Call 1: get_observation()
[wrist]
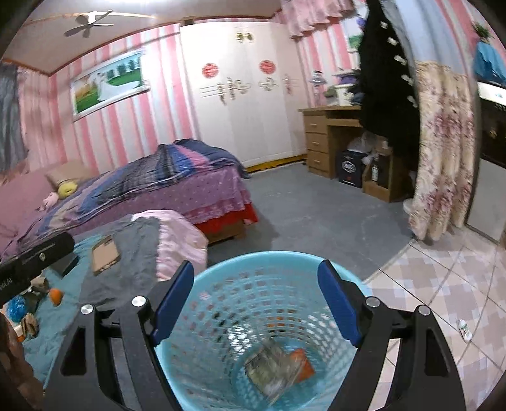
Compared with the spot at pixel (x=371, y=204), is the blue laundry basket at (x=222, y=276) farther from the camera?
no
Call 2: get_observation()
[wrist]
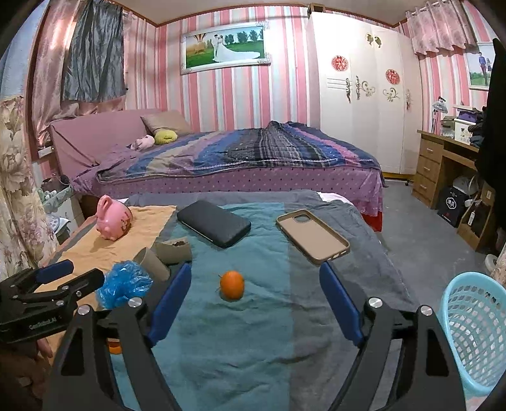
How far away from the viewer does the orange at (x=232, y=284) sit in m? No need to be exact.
0.2
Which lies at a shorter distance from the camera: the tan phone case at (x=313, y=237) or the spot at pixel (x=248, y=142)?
tan phone case at (x=313, y=237)
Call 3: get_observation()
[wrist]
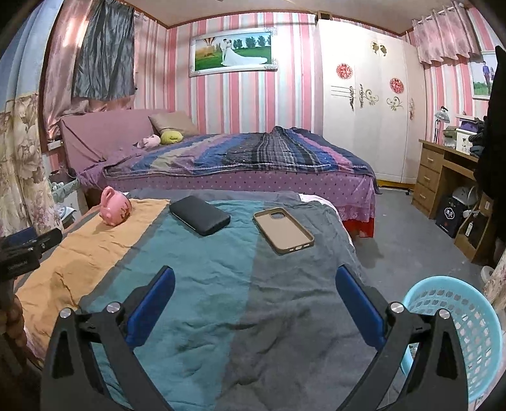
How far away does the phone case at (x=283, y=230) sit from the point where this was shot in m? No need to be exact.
0.4
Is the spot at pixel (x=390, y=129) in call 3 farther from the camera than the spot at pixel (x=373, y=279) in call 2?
yes
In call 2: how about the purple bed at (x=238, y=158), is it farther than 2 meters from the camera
no
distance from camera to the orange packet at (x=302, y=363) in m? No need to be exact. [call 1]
0.3
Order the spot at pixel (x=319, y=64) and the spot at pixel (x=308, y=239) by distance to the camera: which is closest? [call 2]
spot at pixel (x=308, y=239)
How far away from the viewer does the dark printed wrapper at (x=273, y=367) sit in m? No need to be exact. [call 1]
0.3
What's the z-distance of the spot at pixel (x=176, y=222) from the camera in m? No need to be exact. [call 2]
0.4
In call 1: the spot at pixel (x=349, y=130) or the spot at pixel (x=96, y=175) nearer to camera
spot at pixel (x=349, y=130)
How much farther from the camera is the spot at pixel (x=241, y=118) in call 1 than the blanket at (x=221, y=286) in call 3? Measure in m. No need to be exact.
2.0
